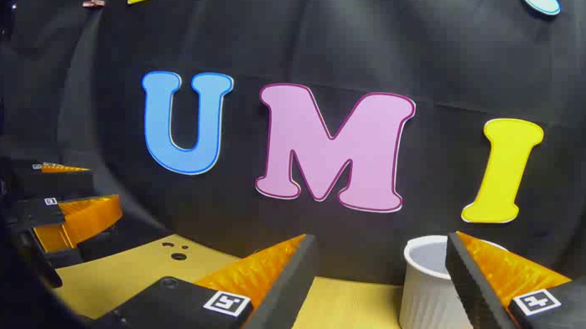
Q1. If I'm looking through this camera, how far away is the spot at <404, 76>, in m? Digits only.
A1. 0.513

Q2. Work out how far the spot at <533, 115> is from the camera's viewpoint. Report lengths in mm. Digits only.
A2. 429

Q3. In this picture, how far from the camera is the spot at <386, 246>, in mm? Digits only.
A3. 620

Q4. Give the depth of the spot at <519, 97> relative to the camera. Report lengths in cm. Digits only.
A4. 43.3

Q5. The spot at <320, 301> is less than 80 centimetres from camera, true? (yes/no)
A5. yes

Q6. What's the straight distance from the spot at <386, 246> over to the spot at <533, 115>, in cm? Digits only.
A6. 52.4

